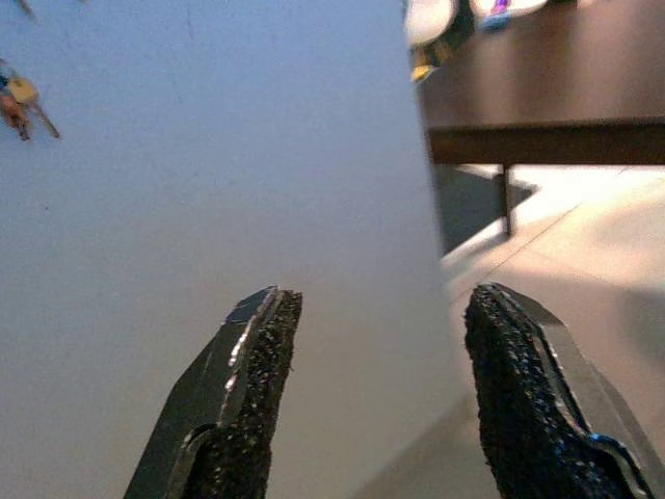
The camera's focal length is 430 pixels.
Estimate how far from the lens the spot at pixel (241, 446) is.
about 6.9 cm
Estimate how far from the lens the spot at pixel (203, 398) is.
about 7.2 cm
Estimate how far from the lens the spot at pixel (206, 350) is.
about 8.3 cm
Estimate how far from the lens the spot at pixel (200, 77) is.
about 43.1 cm
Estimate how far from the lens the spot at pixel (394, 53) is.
about 53.4 cm
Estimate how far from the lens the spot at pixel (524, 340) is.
about 8.1 cm
